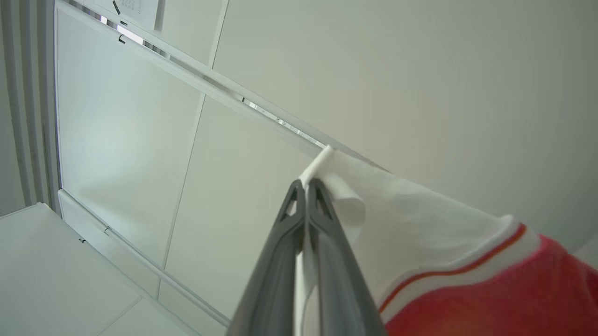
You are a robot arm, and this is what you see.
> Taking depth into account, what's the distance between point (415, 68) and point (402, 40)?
0.069 metres
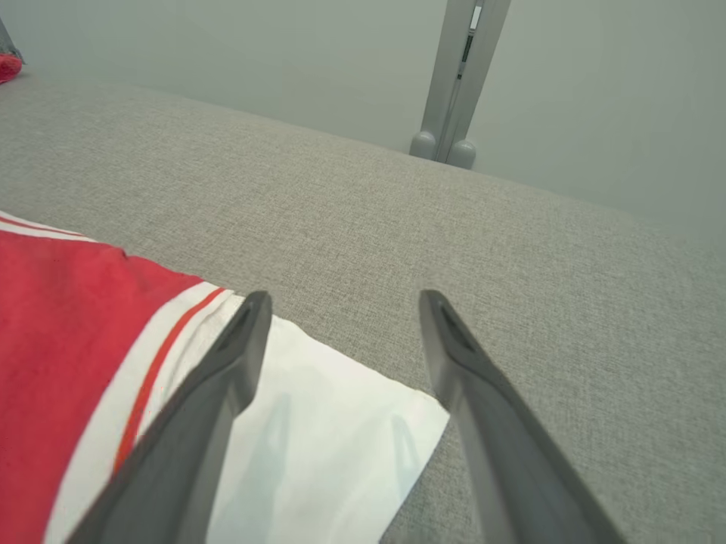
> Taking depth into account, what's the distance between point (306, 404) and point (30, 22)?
1.016 metres
